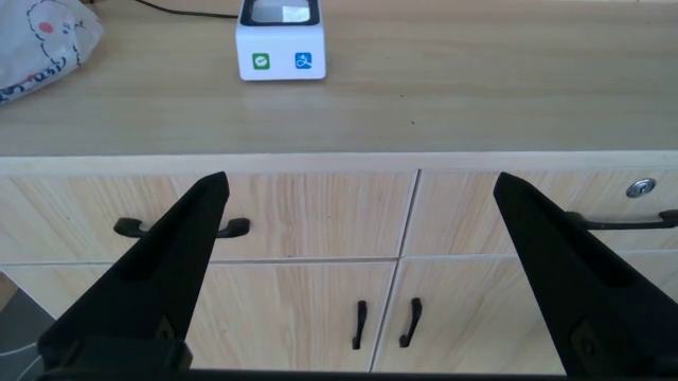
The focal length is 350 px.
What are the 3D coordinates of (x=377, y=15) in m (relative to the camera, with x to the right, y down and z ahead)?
(0.061, -0.296, 0.564)

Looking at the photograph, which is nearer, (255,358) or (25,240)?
(25,240)

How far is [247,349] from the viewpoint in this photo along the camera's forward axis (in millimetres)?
544

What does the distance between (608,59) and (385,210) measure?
0.389m

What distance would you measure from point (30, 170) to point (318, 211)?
0.811 feet

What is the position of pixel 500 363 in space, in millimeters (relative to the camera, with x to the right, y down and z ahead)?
(290, 303, 627)

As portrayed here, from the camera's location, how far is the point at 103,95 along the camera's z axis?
35.4cm

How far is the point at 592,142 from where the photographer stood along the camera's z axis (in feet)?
1.032

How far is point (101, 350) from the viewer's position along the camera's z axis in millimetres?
62

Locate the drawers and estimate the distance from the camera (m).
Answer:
[307, 212], 0.334 m

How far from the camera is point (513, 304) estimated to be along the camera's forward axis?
47.9 cm

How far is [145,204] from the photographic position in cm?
32.2

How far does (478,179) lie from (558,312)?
0.238 metres

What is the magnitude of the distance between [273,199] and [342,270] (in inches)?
5.22

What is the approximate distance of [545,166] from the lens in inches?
12.21

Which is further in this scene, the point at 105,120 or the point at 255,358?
the point at 255,358

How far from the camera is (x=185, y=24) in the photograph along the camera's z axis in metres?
0.511

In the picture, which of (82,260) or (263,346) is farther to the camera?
(263,346)
